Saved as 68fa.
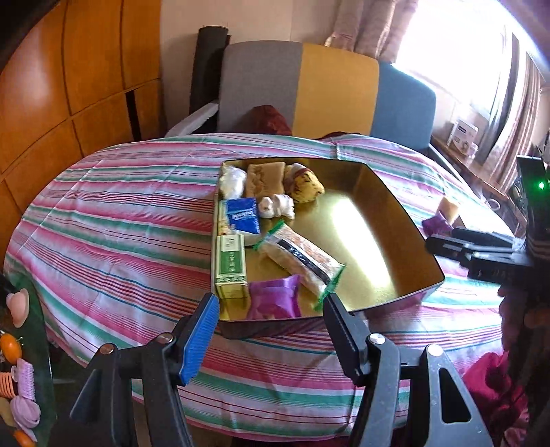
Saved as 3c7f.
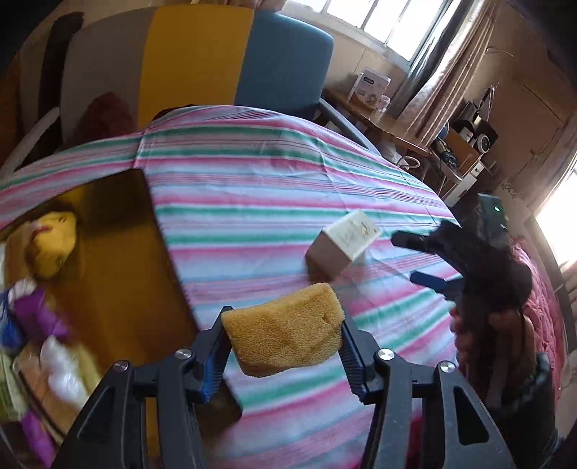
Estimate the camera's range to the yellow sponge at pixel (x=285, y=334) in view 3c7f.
The yellow sponge at pixel (x=285, y=334) in view 3c7f appears at a camera distance of 81 millimeters.
